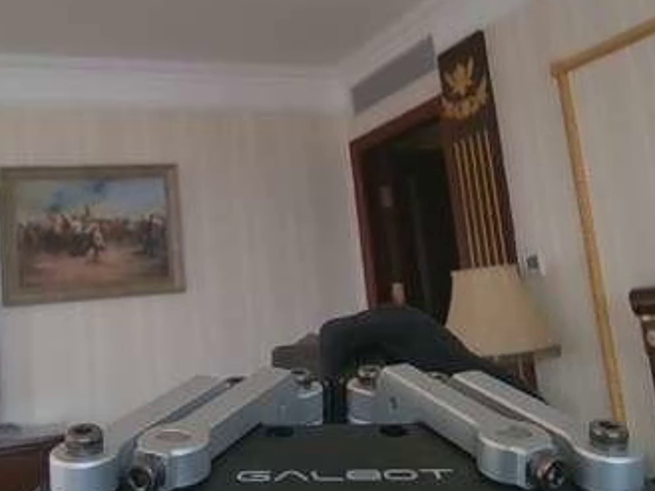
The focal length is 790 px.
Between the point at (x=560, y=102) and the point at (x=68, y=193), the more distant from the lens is the point at (x=68, y=193).
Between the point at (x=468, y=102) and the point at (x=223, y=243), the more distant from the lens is the point at (x=223, y=243).
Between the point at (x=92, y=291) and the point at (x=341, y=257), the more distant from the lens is the point at (x=341, y=257).
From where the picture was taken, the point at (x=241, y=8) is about 3.13 m away.
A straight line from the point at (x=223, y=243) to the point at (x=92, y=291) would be 0.65 m long.
